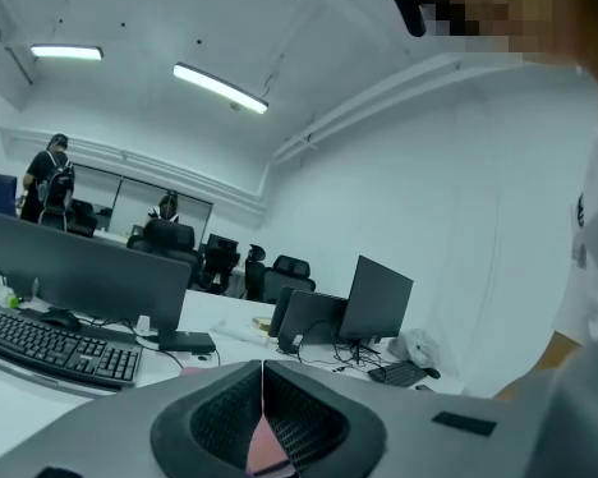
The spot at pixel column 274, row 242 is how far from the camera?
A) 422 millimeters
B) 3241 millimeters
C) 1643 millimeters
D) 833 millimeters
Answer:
B
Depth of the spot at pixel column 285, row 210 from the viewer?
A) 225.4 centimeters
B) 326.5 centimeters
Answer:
B
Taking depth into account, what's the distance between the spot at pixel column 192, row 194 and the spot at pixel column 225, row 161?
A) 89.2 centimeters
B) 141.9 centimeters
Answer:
A
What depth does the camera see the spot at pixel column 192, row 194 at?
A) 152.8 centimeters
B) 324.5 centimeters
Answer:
B
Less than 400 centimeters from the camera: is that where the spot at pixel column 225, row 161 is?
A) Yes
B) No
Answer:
A
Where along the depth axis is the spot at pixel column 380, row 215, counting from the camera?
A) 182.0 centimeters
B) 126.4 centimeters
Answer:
A
